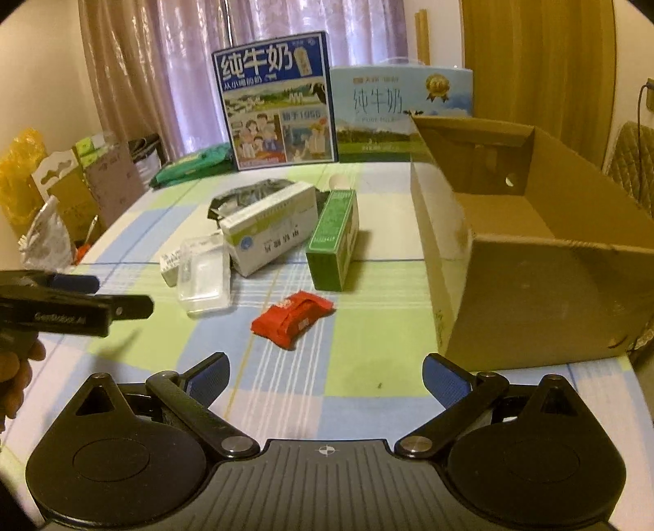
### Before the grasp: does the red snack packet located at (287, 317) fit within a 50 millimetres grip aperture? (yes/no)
yes

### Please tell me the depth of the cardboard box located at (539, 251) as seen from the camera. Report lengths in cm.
Depth: 14.1 centimetres.

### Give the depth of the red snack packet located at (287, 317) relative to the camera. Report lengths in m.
The red snack packet located at (287, 317) sits about 0.269 metres away.

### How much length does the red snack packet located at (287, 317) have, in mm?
62 millimetres, roughly.

